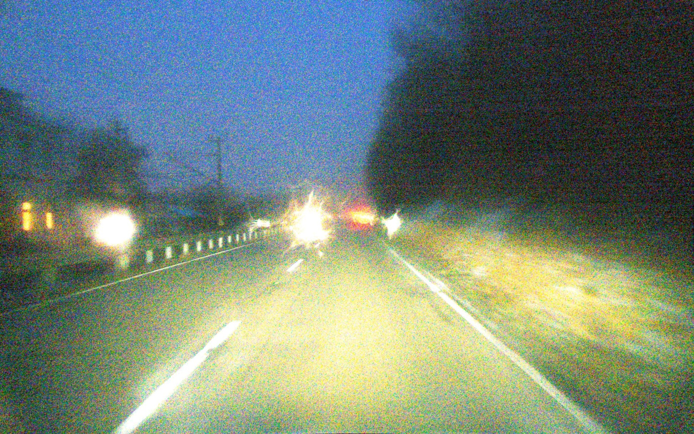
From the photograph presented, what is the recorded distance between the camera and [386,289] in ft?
39.8

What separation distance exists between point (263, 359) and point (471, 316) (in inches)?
149

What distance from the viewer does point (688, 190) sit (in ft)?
29.5

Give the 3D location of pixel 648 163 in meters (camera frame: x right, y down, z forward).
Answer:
(4.56, -0.74, 8.98)

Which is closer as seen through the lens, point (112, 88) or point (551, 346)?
point (551, 346)

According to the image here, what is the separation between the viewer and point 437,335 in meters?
7.50

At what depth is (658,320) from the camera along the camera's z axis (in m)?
6.43

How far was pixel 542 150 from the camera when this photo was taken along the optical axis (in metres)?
16.6

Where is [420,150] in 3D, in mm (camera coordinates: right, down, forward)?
(5418, -4752, 46229)

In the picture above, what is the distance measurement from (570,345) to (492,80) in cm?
1926

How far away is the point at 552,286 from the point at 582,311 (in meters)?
1.41

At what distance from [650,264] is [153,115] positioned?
1327 cm

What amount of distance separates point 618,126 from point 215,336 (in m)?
7.73

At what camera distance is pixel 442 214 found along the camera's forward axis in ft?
105

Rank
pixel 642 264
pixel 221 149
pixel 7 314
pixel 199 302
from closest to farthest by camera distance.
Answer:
pixel 642 264, pixel 7 314, pixel 199 302, pixel 221 149

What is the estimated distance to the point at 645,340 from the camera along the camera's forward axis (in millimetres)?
6291

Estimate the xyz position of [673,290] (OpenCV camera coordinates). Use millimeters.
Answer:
(3698, 841, 6729)

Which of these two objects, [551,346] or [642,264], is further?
[642,264]

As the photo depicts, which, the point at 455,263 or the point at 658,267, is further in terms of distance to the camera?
the point at 455,263

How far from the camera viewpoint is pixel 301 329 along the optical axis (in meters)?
7.92

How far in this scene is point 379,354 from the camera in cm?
645

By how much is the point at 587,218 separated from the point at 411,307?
3743mm

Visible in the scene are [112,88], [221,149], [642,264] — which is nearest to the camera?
[642,264]
